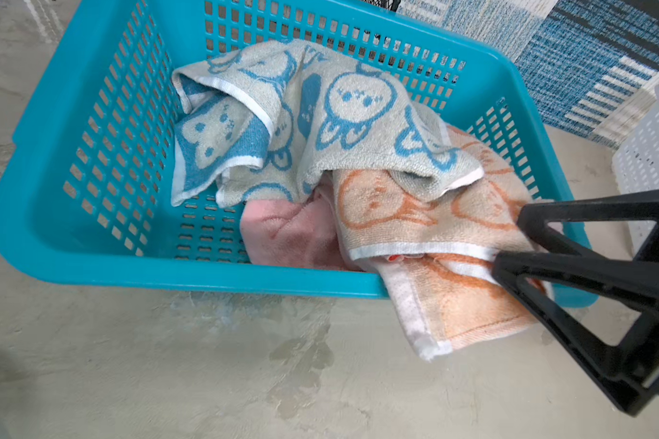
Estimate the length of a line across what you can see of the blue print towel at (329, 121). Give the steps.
Physical size ≈ 20.7 cm
Edge pixels: (176, 125), (440, 119)
Apparent size = √((440 - 176)² + (125 - 119)²) = 264 px
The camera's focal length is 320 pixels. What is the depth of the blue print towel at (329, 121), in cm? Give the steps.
Distance from the camera = focal length × physical size / apparent size = 320 × 20.7 / 264 = 25.1 cm
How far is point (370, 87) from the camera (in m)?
0.217
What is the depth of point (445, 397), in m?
0.271
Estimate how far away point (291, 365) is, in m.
0.244
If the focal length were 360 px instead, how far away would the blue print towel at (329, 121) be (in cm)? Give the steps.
Distance from the camera = focal length × physical size / apparent size = 360 × 20.7 / 264 = 28.2 cm
